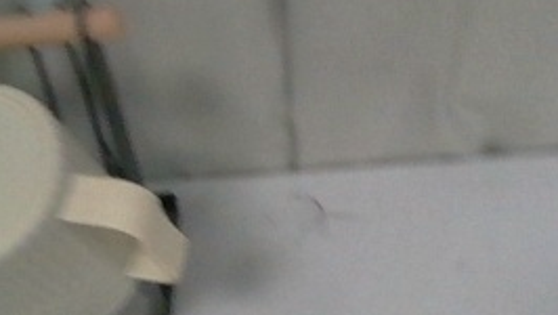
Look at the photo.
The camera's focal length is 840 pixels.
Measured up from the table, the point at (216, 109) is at 66 millimetres.
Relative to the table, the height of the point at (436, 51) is 99 millimetres.
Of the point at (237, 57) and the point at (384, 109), the point at (384, 109) is lower.
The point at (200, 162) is 21 millimetres above the table.
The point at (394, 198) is 0 millimetres above the table.
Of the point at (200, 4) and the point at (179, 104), the point at (200, 4) is higher.
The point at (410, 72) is 85 millimetres above the table.
